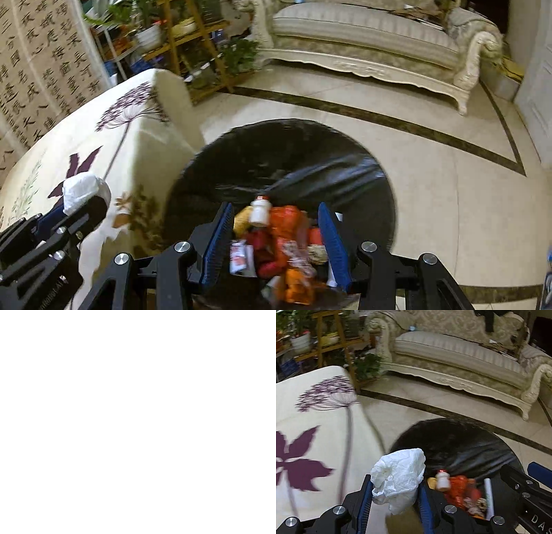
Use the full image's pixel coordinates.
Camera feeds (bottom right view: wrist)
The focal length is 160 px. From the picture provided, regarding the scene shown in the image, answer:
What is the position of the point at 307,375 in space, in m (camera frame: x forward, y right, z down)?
(0.321, -0.250, -0.121)

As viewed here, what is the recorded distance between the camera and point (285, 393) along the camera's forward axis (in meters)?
0.26

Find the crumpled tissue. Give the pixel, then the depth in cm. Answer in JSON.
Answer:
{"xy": [399, 478], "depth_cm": 9.5}

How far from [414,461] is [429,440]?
26.5cm

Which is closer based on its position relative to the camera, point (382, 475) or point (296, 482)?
point (382, 475)

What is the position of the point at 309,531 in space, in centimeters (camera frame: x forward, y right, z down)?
(5.4, -5.0, 5.3)

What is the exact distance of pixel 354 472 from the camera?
0.497ft

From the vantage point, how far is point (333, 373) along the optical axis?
0.33m

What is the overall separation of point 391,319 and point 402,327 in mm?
195

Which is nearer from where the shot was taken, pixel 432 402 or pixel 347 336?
pixel 347 336

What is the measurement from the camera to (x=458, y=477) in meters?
0.30

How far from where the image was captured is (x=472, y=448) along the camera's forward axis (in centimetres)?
33.7

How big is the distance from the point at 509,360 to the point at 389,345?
110.1 cm

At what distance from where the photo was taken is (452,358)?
1297 millimetres

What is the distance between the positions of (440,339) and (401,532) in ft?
4.87

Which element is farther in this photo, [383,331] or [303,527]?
[383,331]

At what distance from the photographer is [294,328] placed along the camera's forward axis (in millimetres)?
810

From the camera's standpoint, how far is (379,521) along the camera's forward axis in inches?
4.63
